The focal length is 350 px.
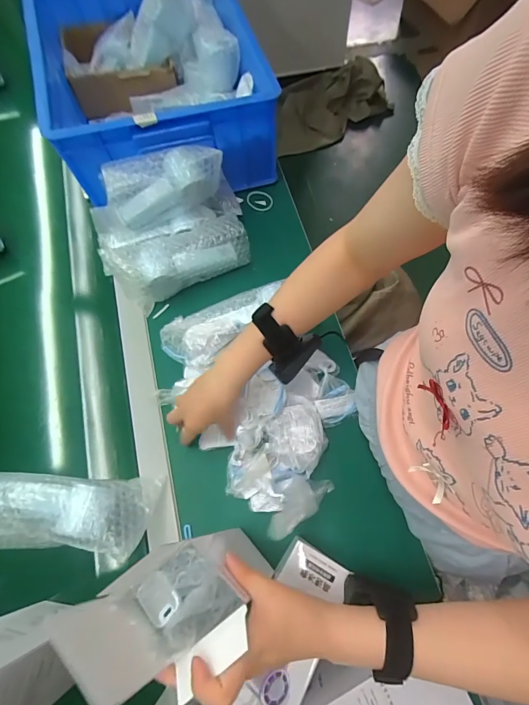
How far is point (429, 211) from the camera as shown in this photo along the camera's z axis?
0.235 metres

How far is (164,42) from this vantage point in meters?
0.678

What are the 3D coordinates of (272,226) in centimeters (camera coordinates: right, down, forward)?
(1.9, -24.3, 70.5)

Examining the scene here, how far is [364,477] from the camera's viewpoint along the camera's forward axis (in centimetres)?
49.0

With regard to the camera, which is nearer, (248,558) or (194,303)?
(248,558)

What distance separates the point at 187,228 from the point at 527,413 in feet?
1.739

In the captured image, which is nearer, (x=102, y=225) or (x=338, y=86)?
(x=102, y=225)

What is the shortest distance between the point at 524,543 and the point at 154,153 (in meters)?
0.615

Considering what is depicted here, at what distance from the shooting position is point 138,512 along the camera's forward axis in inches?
17.01

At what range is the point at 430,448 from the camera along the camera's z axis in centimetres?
28.0

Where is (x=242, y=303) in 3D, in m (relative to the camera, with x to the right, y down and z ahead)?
(-0.030, -0.069, 0.522)

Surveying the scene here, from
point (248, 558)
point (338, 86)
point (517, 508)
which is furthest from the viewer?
point (338, 86)

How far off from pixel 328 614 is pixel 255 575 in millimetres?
69

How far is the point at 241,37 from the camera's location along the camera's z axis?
591 mm

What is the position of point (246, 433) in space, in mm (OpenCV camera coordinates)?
(-22, 108, 459)

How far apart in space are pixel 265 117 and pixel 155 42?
11.44 inches

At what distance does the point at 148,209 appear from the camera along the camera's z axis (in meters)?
0.575

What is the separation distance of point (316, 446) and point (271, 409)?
7.7 centimetres

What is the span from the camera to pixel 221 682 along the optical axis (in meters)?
0.235

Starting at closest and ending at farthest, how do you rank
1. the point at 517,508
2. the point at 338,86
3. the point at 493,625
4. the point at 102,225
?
the point at 517,508 → the point at 493,625 → the point at 102,225 → the point at 338,86

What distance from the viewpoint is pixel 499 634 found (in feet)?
0.818

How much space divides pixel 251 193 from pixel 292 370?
0.406 meters

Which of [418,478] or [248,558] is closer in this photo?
[418,478]
